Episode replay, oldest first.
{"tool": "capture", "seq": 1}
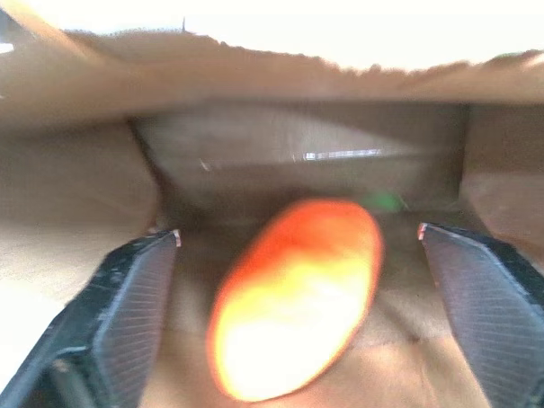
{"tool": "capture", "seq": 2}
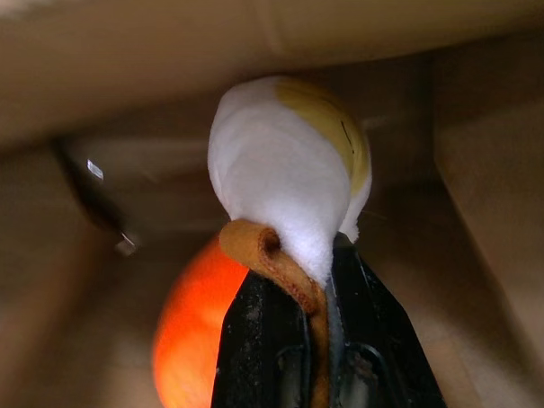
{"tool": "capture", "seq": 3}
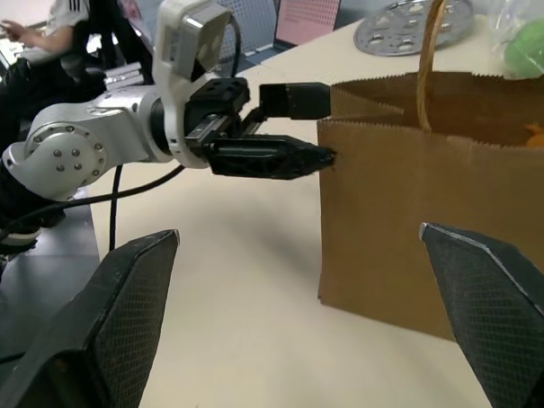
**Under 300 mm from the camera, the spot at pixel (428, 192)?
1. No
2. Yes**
2

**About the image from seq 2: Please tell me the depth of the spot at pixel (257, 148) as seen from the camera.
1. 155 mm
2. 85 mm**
2

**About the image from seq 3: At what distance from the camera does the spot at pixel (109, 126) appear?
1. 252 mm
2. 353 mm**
1

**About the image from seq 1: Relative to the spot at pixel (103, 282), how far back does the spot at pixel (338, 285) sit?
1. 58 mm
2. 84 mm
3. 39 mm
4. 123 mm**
1

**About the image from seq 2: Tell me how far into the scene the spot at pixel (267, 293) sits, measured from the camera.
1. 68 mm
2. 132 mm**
1

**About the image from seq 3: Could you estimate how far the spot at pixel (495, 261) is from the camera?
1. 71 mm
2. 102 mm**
1

